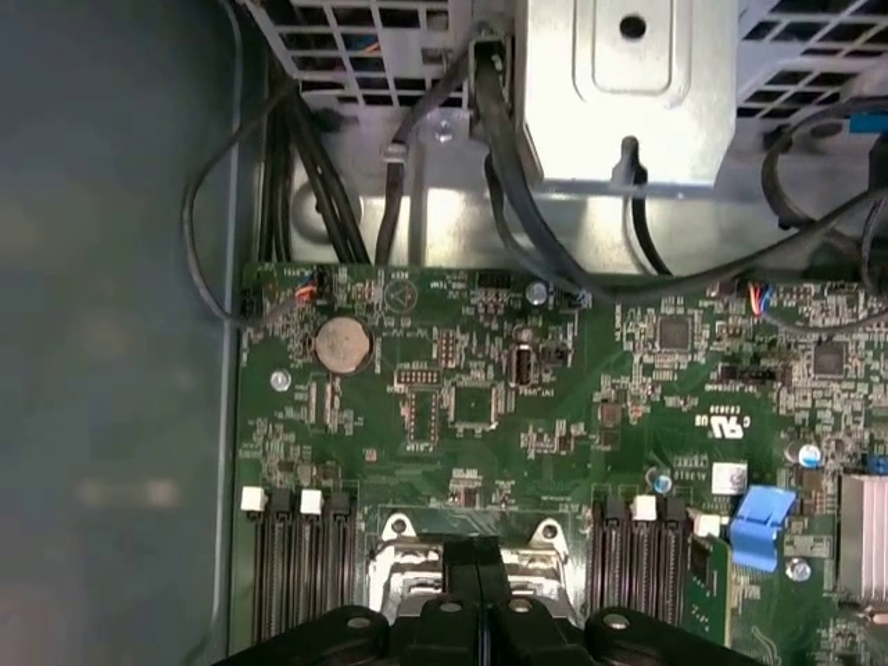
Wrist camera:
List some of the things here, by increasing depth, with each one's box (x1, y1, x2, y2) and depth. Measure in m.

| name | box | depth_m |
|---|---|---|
| silver metal heatsink | [515, 0, 738, 190] | 0.124 |
| black cable | [475, 60, 888, 304] | 0.137 |
| black cable | [484, 154, 581, 294] | 0.153 |
| black cable | [375, 51, 469, 265] | 0.178 |
| silver metal heatsink | [838, 476, 888, 602] | 0.190 |
| black cable | [762, 97, 888, 228] | 0.191 |
| black memory slot | [629, 522, 658, 615] | 0.197 |
| blue plastic tab | [728, 486, 796, 572] | 0.199 |
| black memory slot | [655, 500, 690, 624] | 0.199 |
| blue plastic tab | [867, 454, 888, 476] | 0.200 |
| black memory slot | [602, 498, 630, 606] | 0.200 |
| black memory slot | [587, 505, 605, 615] | 0.201 |
| black cable | [762, 308, 888, 336] | 0.201 |
| black memory slot | [253, 519, 265, 644] | 0.202 |
| green circuit board | [230, 265, 888, 666] | 0.205 |
| black cable | [627, 164, 673, 276] | 0.209 |
| black cable | [293, 96, 369, 264] | 0.213 |

